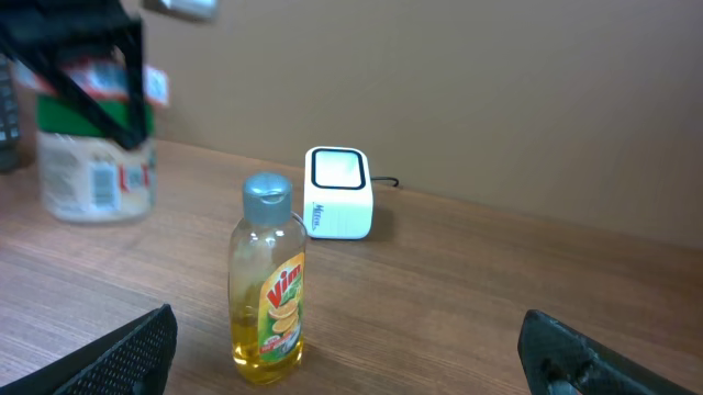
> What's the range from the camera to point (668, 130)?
48.9 centimetres
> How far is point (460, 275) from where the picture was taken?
42.4 centimetres
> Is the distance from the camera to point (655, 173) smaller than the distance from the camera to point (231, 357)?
no
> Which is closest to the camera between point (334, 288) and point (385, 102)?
point (334, 288)
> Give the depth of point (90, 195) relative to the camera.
22.6 centimetres
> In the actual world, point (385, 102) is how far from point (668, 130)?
40.1 centimetres
